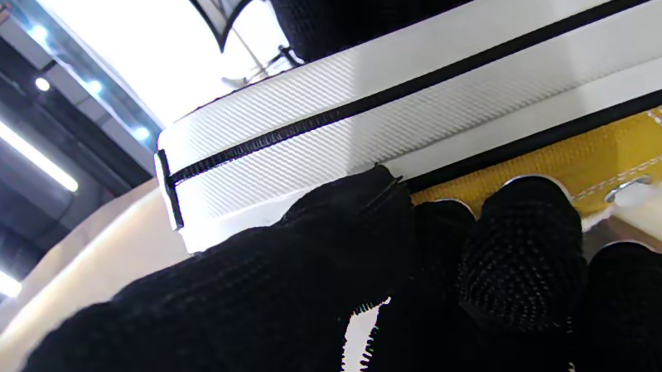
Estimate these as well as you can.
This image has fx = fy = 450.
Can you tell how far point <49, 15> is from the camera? It's roughly 146.6 in from the lens.
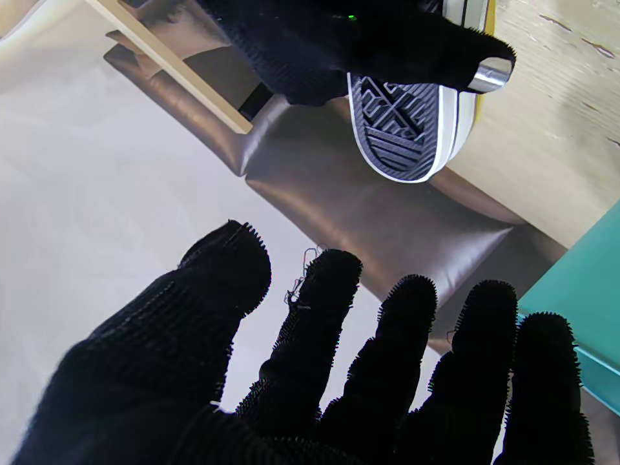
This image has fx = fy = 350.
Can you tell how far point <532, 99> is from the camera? It's roughly 10.9 in from the lens.
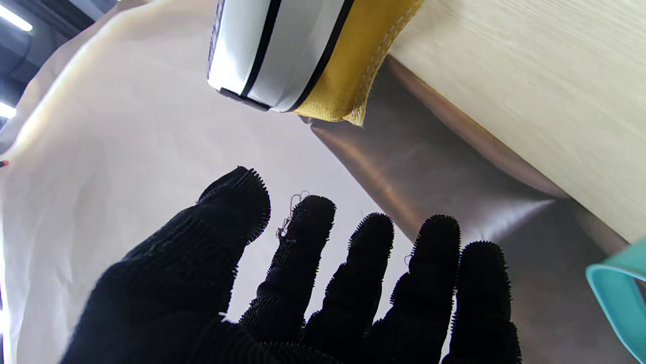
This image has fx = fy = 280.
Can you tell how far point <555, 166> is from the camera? It's roughly 14.6 in from the lens.
